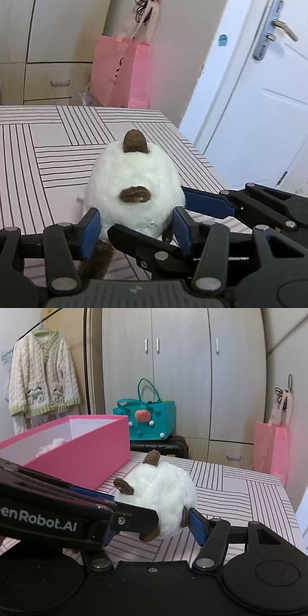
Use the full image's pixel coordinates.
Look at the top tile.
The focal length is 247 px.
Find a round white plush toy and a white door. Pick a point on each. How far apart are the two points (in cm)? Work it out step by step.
Round white plush toy: pixel (135, 188), depth ≈ 15.3 cm
White door: pixel (279, 67), depth ≈ 71.3 cm
Gap in the image plane ≈ 60.7 cm
Depth gap = 71.3 − 15.3 = 56.0 cm
Distance = √(gap in the image plane² + depth gap²) = √(60.7² + 56.0²) = 82.6 cm
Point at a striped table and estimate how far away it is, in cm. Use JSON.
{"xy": [26, 156], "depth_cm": 29.4}
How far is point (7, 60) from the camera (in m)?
0.89
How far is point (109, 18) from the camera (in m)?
1.03
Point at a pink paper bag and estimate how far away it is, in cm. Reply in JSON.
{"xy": [121, 74], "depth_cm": 80.9}
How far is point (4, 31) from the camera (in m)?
0.81
